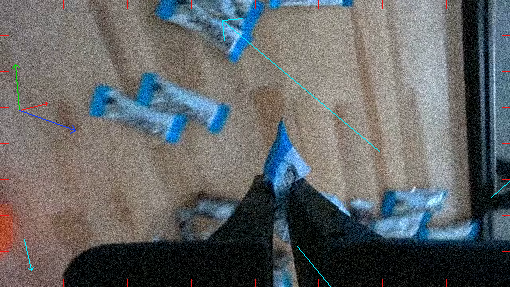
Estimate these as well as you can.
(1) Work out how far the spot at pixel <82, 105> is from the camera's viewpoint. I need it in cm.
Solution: 27.4
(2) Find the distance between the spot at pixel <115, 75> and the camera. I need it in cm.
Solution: 27.2
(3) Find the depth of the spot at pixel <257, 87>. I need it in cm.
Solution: 29.7
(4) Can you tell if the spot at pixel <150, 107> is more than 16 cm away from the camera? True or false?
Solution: True.
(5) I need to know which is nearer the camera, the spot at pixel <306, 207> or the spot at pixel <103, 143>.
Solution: spot at pixel <306, 207>
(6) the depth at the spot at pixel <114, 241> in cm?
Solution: 31.5
